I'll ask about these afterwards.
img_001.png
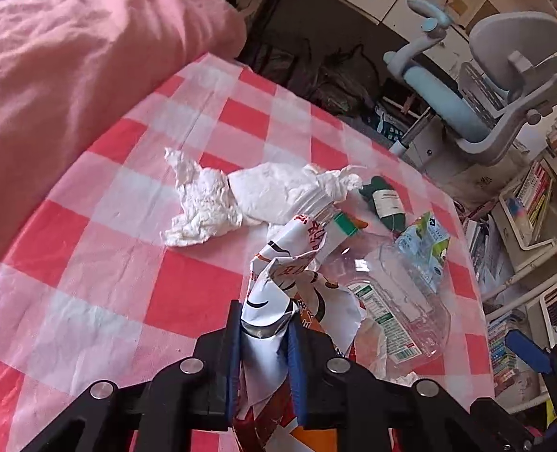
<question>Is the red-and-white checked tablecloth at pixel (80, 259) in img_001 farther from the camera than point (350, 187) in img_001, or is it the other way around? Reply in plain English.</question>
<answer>Point (350, 187) in img_001 sits farther back.</answer>
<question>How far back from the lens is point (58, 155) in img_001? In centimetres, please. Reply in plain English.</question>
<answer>Depth: 16.9 centimetres.</answer>
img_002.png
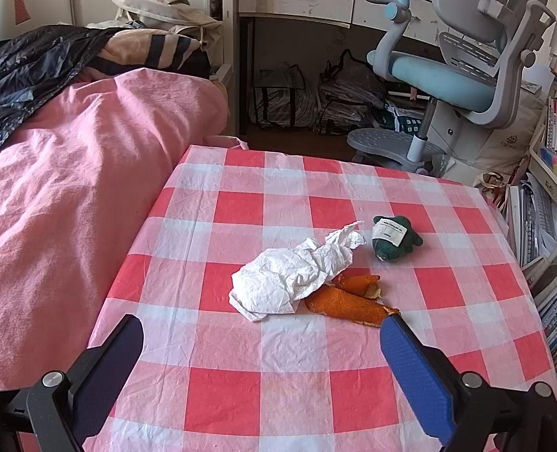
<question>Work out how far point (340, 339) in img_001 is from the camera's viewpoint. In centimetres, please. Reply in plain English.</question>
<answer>The camera is 13.3 centimetres from point (340, 339) in img_001.</answer>
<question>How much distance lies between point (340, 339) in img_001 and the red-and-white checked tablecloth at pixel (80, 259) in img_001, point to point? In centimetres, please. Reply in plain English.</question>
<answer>Looks like 15.3 centimetres.</answer>
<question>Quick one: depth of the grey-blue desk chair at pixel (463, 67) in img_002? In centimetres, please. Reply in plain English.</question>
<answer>The grey-blue desk chair at pixel (463, 67) in img_002 sits about 55.0 centimetres away.</answer>
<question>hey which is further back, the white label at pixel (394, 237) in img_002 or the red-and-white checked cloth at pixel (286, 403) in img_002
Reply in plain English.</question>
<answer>The white label, I'd say.</answer>
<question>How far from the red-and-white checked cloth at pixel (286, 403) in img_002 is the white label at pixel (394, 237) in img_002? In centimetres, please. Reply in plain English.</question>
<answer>My estimate is 19.6 centimetres.</answer>
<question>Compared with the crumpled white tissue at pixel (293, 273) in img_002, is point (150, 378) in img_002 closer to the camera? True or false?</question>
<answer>true</answer>
